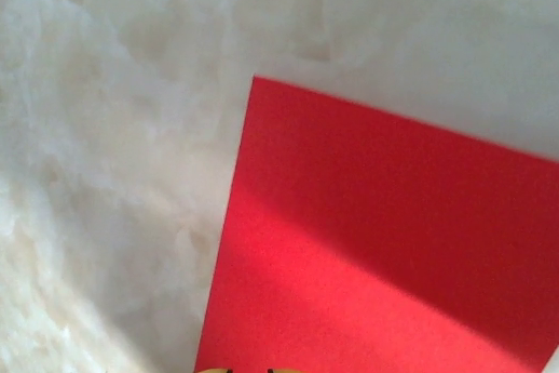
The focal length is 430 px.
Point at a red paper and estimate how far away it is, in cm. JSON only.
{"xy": [405, 261], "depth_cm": 11.5}
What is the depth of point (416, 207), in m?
0.110
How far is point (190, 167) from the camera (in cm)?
15.2
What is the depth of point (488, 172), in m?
0.099
